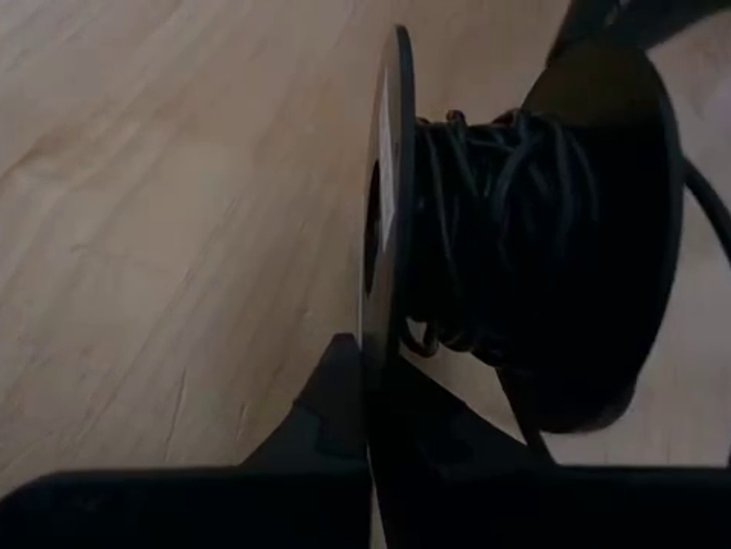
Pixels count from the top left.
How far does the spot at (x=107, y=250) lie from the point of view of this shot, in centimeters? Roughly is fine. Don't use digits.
Ten centimetres
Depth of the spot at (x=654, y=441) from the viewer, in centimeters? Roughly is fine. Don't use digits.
Fifteen centimetres
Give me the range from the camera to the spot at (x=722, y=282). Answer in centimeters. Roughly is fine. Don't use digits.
Twenty-one centimetres
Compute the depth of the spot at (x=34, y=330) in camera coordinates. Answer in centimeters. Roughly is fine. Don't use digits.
Nine centimetres
